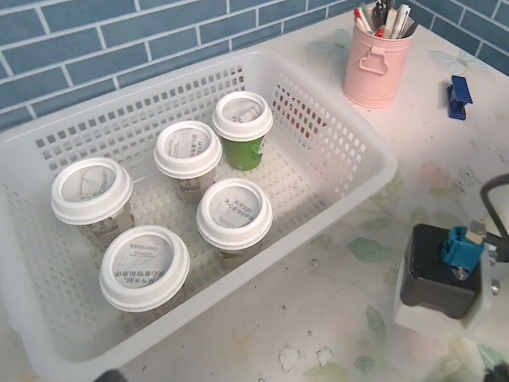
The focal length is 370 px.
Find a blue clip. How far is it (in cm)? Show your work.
Location: (457, 96)
Edges: (459, 76), (459, 119)
Apparent size = 119 − 76 = 43 px
Actual size ≈ 7.6 cm
Depth = focal length × actual size / apparent size = 370 × 7.6 / 43 = 65.4 cm
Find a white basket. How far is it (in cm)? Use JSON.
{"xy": [304, 226], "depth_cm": 33.0}
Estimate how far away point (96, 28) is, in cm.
53.7
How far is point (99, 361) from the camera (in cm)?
24.7
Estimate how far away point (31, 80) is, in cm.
52.1
